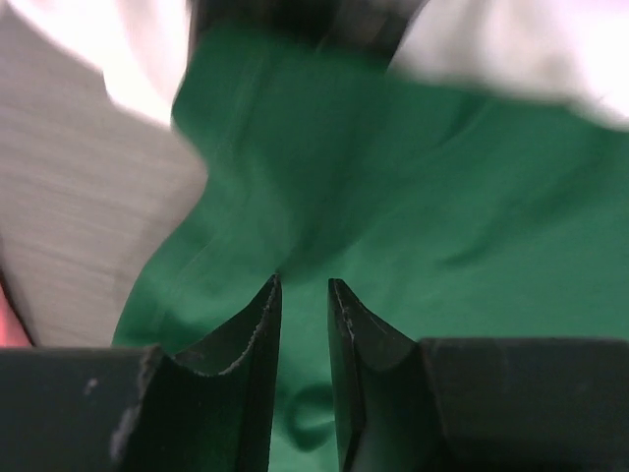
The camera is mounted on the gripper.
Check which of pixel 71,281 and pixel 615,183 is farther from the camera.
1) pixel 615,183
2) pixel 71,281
2
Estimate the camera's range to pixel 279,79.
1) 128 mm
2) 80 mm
1
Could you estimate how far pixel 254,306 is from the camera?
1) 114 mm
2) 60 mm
1
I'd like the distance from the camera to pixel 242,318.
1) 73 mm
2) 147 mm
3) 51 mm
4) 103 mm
4
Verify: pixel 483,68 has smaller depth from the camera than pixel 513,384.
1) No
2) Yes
1
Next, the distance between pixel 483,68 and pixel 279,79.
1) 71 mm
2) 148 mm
1
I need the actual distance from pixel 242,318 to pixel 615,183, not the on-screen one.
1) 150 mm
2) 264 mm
1
